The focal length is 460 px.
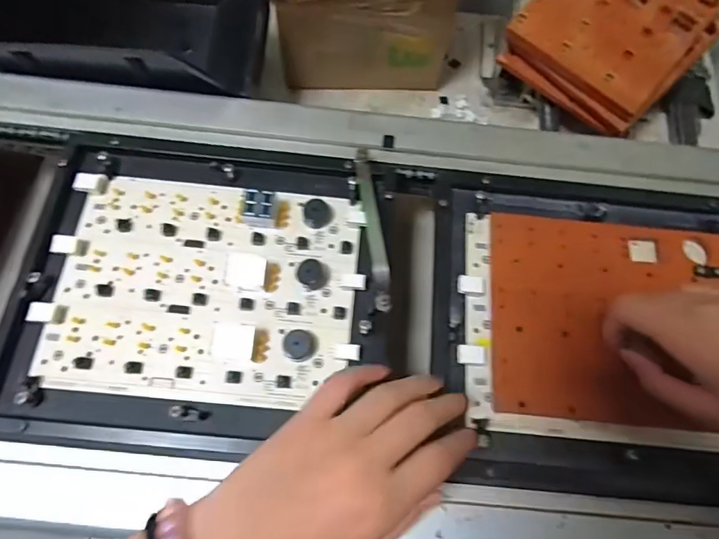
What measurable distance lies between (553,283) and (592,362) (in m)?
0.063

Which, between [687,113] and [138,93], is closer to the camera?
[138,93]

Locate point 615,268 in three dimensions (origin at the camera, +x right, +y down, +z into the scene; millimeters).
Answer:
(197, -1, 354)

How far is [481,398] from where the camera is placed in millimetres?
326

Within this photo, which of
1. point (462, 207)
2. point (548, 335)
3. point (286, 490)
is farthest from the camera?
point (462, 207)

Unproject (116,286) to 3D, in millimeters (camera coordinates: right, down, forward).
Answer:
(-179, 13, 342)

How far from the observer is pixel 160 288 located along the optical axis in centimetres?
34.2

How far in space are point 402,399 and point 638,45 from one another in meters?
0.445

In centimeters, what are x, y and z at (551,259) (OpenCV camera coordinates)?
(14.8, -0.8, 35.6)

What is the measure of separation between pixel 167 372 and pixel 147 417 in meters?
0.032

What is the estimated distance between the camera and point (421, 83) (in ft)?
1.723

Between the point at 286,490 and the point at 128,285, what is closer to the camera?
the point at 286,490

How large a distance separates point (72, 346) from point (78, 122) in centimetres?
18.8

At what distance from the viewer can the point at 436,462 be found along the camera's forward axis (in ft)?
0.776

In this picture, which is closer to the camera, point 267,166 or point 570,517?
point 570,517

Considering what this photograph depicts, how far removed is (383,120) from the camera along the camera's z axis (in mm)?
392

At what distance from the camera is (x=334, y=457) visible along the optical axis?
22.1cm

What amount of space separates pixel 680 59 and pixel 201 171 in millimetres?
479

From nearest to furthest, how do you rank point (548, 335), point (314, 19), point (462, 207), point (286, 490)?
point (286, 490)
point (548, 335)
point (462, 207)
point (314, 19)

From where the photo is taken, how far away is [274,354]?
0.329 m

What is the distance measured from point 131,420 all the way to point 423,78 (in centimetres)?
44.2

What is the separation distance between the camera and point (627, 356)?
31.0 centimetres

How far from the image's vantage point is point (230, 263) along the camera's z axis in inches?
13.87
